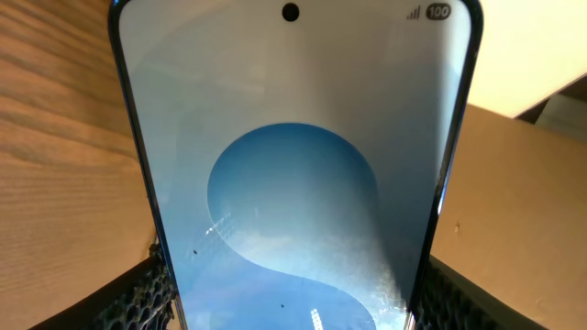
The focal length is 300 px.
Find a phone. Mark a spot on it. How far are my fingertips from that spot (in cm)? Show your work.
Where the fingertips would meet: at (293, 270), depth ≈ 9.5 cm
Phone: at (296, 96), depth ≈ 6.6 cm
Forward = object depth - fingertip depth = 6.6 - 9.5 = -2.9 cm
Right of the fingertips ≈ 0.1 cm
Down from the fingertips ≈ -4.9 cm
Distance = √(forward² + right² + down²) = √((-2.9)² + 0.1² + (-4.9)²) = 5.7 cm
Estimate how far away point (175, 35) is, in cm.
6.2
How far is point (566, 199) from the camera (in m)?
0.65
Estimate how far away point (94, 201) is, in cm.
23.5
